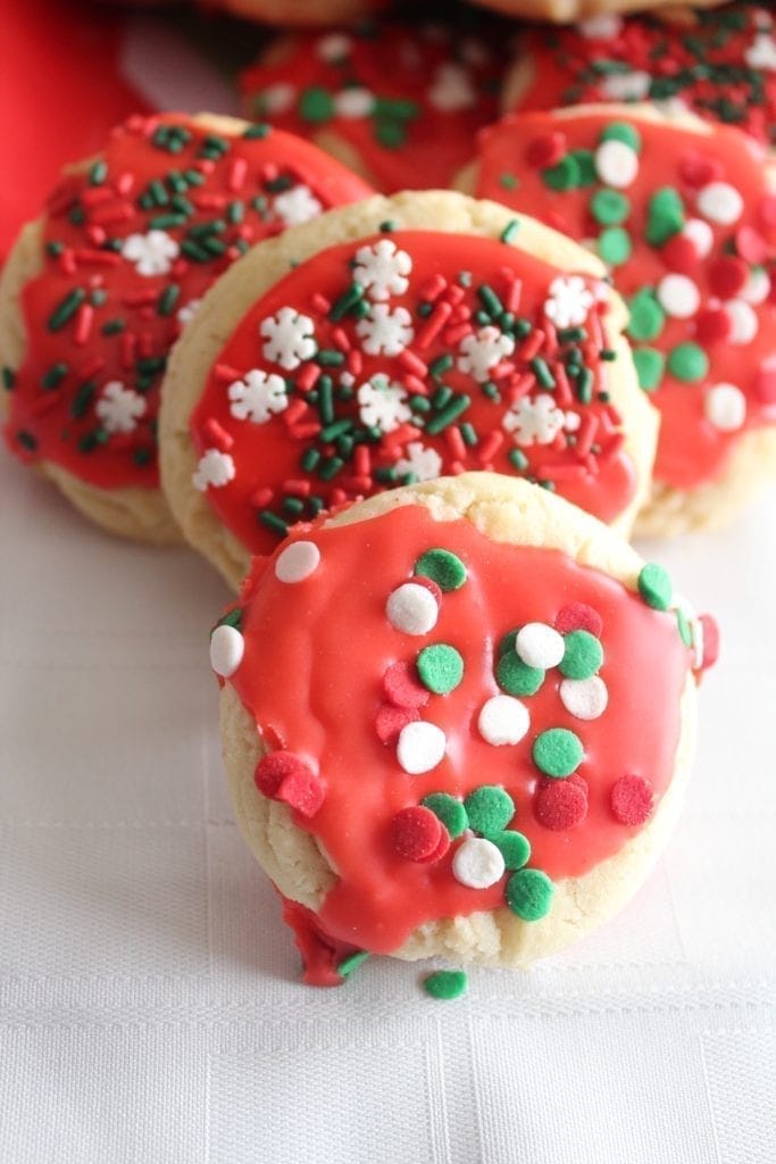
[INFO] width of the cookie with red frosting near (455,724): 63 mm.
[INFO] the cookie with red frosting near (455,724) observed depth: 247 mm.
